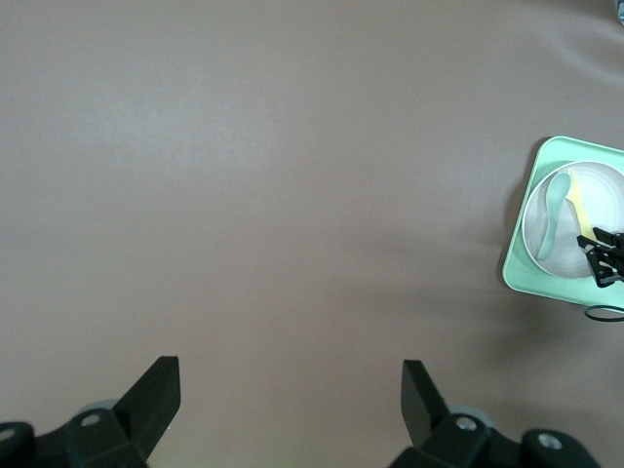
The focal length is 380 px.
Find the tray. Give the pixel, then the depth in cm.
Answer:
(522, 277), 65.2 cm

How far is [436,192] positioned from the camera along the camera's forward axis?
0.629 metres

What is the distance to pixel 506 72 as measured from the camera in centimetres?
60.9

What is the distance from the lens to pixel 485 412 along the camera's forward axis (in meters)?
0.685

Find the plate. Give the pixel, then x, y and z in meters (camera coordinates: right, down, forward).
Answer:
[604,194], at (0.492, -0.074, 0.635)

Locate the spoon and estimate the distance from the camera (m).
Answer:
(554, 211), 0.635 m

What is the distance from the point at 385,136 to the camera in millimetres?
614

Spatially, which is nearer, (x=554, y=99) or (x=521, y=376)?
(x=554, y=99)

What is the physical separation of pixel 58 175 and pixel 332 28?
1.630 ft

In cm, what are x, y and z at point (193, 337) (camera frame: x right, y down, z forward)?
(-20.8, 17.1, 64.6)

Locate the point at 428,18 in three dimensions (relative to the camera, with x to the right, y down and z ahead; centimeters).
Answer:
(18.0, -34.9, 59.4)

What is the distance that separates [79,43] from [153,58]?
114mm

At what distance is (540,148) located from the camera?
62.4 centimetres

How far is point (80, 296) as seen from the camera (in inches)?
24.77

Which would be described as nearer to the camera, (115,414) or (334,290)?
(115,414)

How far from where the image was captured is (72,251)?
0.619 m

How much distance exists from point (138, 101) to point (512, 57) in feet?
1.978

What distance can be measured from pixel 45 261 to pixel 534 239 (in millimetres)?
823

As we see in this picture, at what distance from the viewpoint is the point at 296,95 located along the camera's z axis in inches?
23.65

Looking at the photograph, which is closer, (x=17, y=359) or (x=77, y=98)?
(x=77, y=98)
